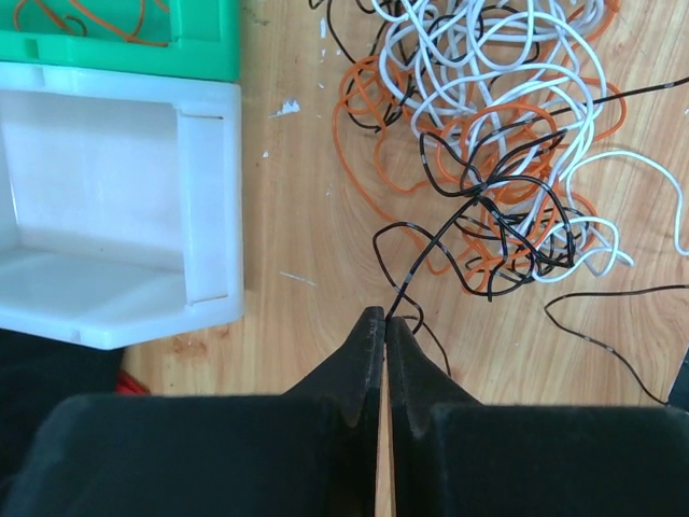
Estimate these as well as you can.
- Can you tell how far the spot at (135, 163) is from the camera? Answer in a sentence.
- Measured from the camera, the spot at (135, 163) is 0.280 meters away.
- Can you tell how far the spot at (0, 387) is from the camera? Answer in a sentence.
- Measured from the camera, the spot at (0, 387) is 0.317 meters away.
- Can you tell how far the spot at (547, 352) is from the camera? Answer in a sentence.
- Measured from the camera, the spot at (547, 352) is 0.242 meters away.
